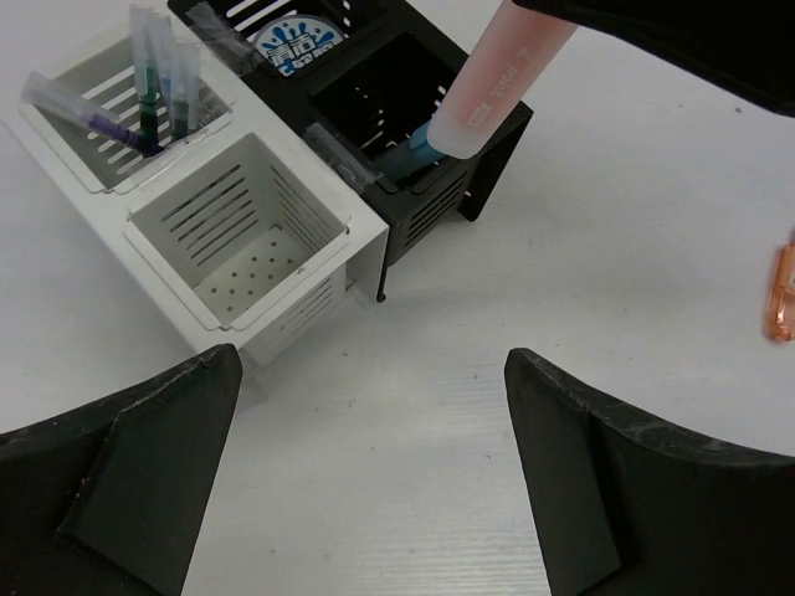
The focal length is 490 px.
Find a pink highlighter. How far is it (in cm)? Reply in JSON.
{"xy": [519, 42], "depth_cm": 14.2}
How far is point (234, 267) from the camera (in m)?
0.336
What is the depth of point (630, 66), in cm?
45.0
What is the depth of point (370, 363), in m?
0.350
